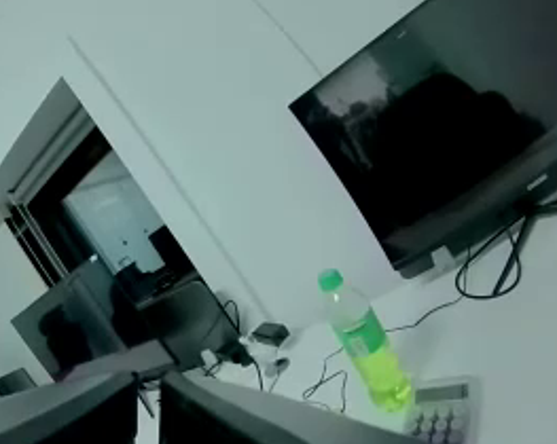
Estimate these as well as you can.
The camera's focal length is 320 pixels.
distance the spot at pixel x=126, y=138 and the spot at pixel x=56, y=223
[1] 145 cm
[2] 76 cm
[2]

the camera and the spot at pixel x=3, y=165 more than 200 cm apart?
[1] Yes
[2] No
[2]

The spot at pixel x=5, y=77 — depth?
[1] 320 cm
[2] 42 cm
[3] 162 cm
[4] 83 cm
[4]

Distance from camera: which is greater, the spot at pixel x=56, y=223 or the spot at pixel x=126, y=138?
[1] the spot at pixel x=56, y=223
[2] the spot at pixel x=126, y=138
[1]

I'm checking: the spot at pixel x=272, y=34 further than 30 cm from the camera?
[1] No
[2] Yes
[2]

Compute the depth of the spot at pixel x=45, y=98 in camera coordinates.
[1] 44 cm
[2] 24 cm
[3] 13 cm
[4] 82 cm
[4]

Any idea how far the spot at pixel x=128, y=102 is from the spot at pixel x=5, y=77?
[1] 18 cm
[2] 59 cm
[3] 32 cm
[2]

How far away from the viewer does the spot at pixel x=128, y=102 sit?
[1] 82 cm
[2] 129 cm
[1]

